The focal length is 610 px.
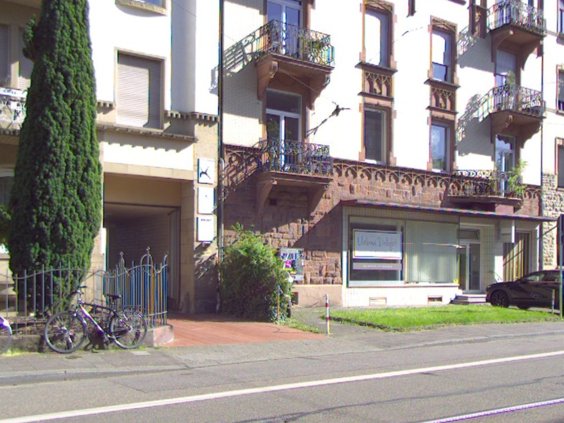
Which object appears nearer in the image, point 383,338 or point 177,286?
point 383,338

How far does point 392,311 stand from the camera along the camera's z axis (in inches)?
650

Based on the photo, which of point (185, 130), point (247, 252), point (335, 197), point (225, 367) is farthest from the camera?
point (335, 197)

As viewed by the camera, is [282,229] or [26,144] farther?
[282,229]

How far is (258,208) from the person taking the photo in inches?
774

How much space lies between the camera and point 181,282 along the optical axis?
60.7ft

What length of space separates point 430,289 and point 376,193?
177 inches

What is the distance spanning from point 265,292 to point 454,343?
5477 mm

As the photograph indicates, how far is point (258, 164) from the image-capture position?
1987 cm

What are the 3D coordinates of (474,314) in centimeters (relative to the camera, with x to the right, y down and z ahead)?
(535, 276, 1673)

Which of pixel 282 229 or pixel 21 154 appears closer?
pixel 21 154

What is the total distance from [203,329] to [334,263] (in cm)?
896

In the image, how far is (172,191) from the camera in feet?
62.0

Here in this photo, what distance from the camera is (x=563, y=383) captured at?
25.6ft

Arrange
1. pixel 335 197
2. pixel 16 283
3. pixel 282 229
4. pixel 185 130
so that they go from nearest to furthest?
pixel 16 283 → pixel 185 130 → pixel 282 229 → pixel 335 197

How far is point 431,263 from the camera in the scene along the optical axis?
78.9ft

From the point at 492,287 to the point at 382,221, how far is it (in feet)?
17.1

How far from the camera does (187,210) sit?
1836 cm

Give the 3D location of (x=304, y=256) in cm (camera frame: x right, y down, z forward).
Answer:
(78, 148, 2066)

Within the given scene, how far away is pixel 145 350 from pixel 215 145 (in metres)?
9.62

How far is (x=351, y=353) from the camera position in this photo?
10.9 m

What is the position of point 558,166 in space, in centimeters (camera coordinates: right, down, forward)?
(1325, -204, 2945)

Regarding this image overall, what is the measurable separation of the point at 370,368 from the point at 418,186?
1568 centimetres
